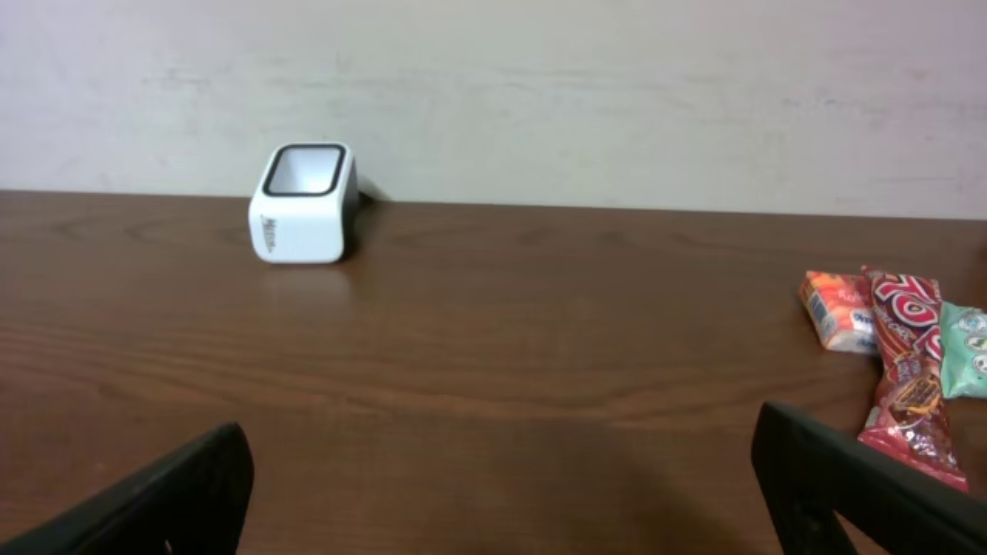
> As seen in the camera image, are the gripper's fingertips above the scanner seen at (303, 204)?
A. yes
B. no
B
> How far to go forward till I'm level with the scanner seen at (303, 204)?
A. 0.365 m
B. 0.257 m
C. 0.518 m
A
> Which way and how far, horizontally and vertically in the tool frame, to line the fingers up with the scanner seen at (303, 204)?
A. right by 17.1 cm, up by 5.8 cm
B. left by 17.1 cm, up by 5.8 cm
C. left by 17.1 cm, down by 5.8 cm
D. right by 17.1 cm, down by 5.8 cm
C
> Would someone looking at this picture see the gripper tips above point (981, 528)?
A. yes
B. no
A
